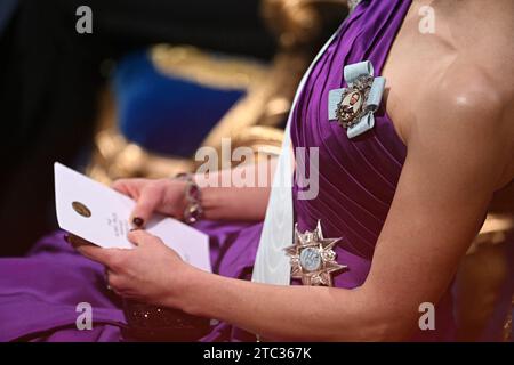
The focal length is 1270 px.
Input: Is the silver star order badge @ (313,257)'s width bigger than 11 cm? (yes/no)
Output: No.
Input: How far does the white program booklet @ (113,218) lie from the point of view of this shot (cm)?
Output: 149.5 cm.
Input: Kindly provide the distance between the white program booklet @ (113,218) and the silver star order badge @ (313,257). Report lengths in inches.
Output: 9.7 in.
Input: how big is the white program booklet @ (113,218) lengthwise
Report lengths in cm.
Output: 19.5 cm.
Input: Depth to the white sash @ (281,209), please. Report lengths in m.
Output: 1.485 m.
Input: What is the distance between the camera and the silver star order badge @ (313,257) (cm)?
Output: 142.8 cm.
